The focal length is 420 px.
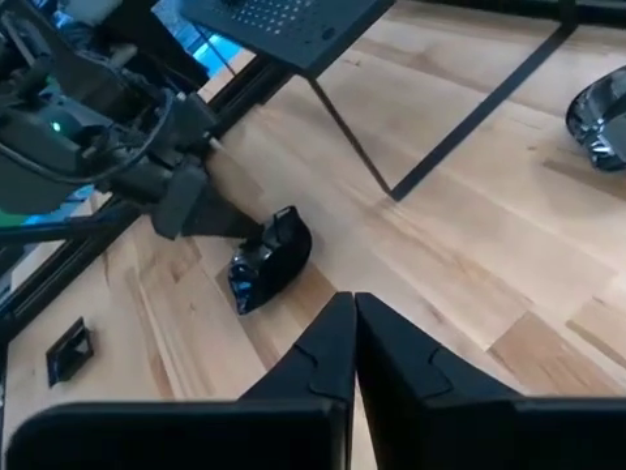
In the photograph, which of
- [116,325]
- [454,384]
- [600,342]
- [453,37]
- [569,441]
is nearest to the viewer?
[569,441]

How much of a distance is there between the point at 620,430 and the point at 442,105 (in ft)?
1.350

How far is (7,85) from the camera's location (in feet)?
0.965

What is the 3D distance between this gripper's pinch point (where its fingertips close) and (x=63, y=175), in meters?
0.243

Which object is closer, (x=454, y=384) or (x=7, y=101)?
(x=454, y=384)

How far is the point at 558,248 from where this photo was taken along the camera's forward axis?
0.910 feet

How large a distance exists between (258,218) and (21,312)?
0.400 meters

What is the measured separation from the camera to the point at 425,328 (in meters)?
0.296

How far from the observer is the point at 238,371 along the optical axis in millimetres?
362

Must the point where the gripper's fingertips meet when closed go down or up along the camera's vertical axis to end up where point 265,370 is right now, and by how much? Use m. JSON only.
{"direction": "down", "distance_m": 0.092}

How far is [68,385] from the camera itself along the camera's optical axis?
0.477 meters

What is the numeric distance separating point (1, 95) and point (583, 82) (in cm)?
42.9

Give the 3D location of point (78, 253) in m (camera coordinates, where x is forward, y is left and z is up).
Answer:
(0.602, 0.332, -0.027)

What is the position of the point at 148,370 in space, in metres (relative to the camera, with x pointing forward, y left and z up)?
(0.423, 0.165, -0.135)

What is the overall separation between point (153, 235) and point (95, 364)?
0.562 feet

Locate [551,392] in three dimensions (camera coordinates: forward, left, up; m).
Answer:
(0.237, -0.135, -0.089)

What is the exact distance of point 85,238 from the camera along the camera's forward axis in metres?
0.604

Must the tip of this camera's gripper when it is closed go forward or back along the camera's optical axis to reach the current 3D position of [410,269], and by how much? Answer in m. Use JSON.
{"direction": "forward", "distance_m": 0.220}

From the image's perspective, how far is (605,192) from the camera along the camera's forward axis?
11.03 inches

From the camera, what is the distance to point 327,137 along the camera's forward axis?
1.561 feet

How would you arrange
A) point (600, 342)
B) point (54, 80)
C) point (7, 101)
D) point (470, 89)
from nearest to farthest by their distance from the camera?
point (600, 342) < point (7, 101) < point (54, 80) < point (470, 89)

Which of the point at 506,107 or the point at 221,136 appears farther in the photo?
the point at 221,136

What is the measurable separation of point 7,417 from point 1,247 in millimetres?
207

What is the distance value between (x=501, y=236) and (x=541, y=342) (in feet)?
0.268

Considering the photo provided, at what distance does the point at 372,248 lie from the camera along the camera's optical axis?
359 millimetres

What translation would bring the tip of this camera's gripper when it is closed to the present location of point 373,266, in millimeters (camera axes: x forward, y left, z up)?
(239, -38, -8)

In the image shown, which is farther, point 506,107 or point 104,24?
point 104,24
